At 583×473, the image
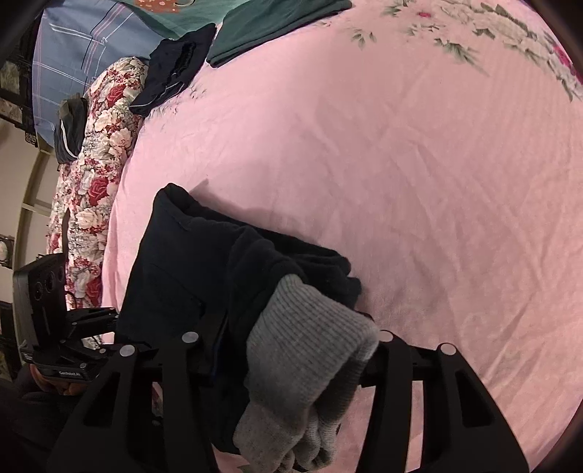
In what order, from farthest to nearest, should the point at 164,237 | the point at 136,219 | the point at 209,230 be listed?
the point at 136,219, the point at 164,237, the point at 209,230

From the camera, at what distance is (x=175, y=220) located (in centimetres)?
15.6

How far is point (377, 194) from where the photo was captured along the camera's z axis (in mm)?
136

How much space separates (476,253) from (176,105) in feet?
1.585

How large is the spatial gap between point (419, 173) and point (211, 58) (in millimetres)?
375

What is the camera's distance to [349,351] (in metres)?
0.061

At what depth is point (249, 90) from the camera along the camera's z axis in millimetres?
231

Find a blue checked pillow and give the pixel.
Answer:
(73, 54)

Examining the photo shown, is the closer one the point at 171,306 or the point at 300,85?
the point at 171,306

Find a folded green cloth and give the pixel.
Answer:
(269, 26)

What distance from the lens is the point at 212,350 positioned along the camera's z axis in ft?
0.233

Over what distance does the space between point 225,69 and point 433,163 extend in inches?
13.35

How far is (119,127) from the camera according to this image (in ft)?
1.330

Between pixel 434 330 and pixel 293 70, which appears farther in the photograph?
pixel 293 70

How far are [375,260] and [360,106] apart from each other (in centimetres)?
12.4

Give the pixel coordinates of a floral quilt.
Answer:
[98, 145]

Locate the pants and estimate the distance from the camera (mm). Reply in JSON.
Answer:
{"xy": [204, 262], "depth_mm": 132}

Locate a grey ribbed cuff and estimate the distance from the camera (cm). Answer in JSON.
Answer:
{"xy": [310, 338], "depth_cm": 6.8}

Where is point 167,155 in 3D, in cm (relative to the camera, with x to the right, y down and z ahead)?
(-19.4, -13.3, 30.4)

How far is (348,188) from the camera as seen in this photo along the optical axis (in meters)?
0.147

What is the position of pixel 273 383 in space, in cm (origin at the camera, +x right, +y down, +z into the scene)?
(-0.6, 5.3, 6.8)

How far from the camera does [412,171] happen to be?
0.413ft
